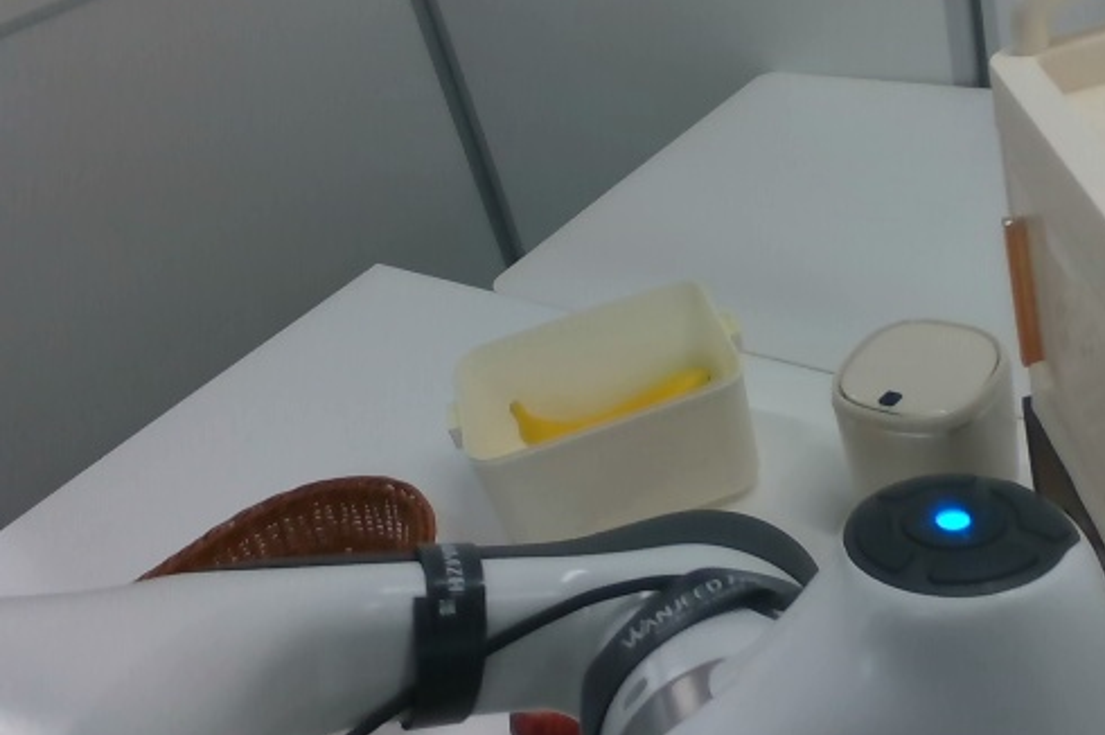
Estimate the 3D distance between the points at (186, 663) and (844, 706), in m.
0.192
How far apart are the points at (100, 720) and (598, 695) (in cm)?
16.9
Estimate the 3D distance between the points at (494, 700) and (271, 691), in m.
0.091
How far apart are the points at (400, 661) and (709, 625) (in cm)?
11.0
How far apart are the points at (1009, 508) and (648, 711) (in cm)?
13.2
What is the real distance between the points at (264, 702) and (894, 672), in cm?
19.8
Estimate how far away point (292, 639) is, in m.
0.443
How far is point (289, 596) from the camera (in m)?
0.449
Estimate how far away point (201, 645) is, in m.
0.407
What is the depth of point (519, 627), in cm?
49.1
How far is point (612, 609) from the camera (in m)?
0.493
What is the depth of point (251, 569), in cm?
46.1
